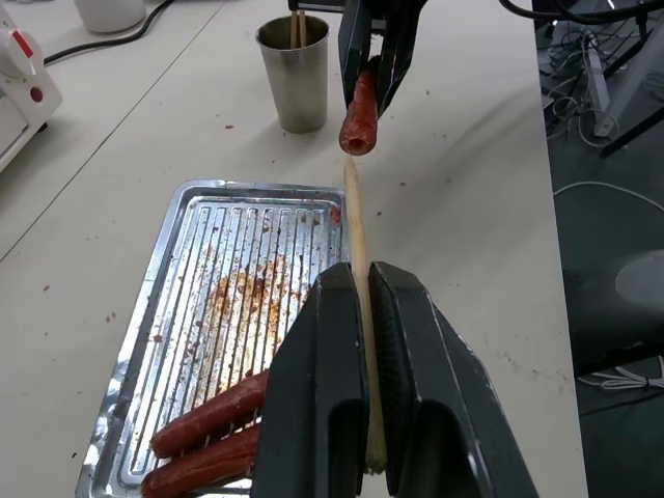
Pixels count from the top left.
### Of the surface at (122, 227) and the wooden skewer at (357, 233), which is a longer way from the camera? Use a full sentence.
Comparing the surface at (122, 227) with the wooden skewer at (357, 233), the object at greater depth is the surface at (122, 227).

### What's the range from the camera to the cup at (294, 72)? Use a full sentence.
The cup at (294, 72) lies at roughly 332 mm from the camera.

### I'd like the distance from the camera to the surface at (298, 223). Use a full sentence.
From the viewpoint of this photo, the surface at (298, 223) is 311 mm away.

